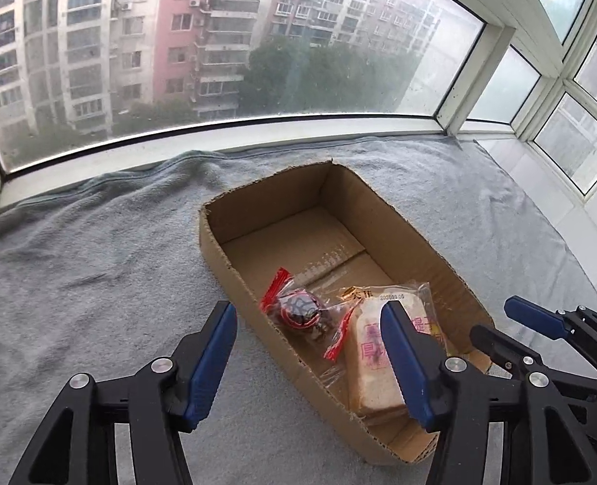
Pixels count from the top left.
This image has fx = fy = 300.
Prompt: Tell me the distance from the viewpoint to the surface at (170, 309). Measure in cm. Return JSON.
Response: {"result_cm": 23.2}

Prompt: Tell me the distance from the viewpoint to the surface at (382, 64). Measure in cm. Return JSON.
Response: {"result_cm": 42.4}

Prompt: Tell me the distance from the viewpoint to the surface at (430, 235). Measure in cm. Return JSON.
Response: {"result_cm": 37.9}

